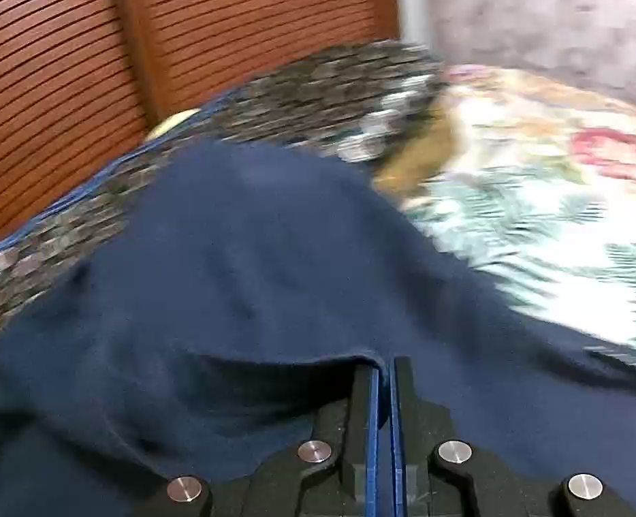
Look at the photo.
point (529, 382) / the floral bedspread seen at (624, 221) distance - 57.0 centimetres
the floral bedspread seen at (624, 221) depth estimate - 56.5 centimetres
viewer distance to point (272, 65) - 88.2 centimetres
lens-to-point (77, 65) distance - 60.5 centimetres
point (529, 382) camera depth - 17.8 centimetres
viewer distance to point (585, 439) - 15.3 centimetres
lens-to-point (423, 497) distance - 6.5 centimetres
